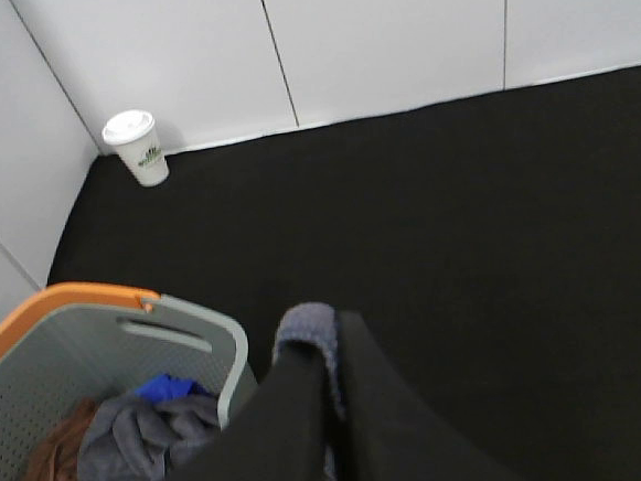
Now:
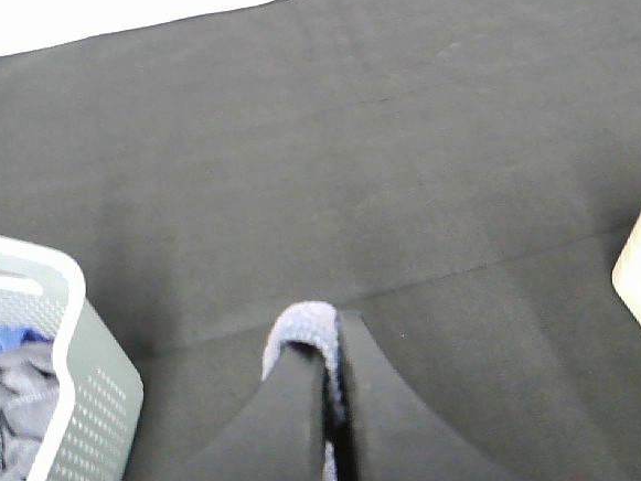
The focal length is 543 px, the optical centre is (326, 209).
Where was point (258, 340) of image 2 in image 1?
hidden
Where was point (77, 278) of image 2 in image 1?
[242, 340]
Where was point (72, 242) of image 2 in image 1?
[236, 309]
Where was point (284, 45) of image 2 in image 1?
[430, 146]
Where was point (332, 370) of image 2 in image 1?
moved
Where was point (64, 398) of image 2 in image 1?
hidden
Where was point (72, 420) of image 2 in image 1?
hidden
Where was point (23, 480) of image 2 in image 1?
out of view
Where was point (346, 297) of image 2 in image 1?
[477, 392]
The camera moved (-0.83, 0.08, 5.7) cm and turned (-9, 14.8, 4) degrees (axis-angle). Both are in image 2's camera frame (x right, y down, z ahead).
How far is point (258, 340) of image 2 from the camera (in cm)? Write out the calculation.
Same point in image 1: hidden, so can't triangulate
Depth by eye ~ 55.8 cm
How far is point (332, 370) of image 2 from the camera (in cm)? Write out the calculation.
Same point in image 1: it moved, so can't triangulate
Depth by eye ~ 9.8 cm
